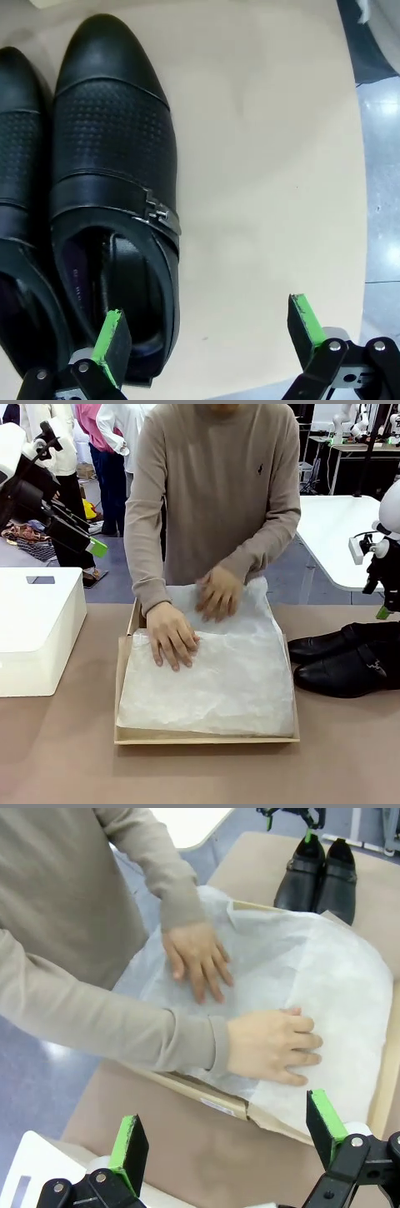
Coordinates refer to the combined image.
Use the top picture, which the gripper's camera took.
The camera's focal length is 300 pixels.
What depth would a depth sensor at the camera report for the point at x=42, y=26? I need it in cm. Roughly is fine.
The point at x=42, y=26 appears at a camera distance of 22 cm.
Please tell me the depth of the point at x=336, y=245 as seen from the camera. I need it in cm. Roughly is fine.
The point at x=336, y=245 has a depth from the camera of 28 cm.
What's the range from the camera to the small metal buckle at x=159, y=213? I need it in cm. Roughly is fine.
The small metal buckle at x=159, y=213 appears at a camera distance of 18 cm.
